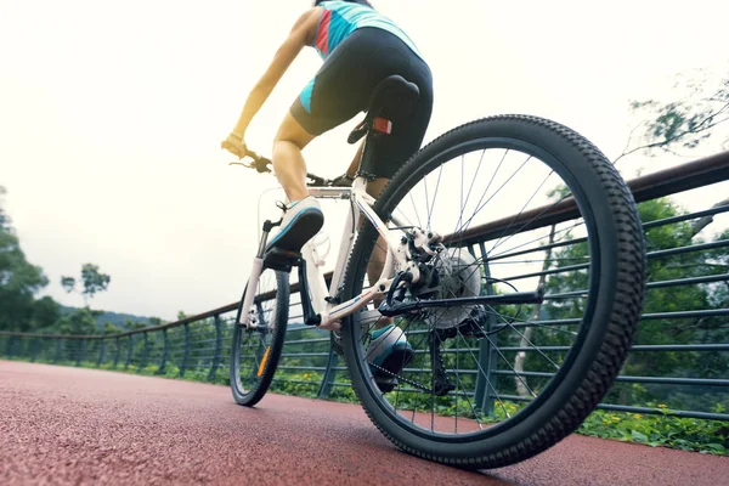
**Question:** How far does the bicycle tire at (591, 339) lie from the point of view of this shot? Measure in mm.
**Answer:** ~822 mm.

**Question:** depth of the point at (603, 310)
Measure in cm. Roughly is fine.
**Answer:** ~82 cm.

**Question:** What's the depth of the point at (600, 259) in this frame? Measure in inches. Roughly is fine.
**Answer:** ~33 in.

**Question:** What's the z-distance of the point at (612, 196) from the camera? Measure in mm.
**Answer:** ~857 mm.

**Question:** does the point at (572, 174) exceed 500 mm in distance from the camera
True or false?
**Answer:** True.

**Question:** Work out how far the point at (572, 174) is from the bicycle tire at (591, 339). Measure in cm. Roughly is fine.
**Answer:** ~29 cm.

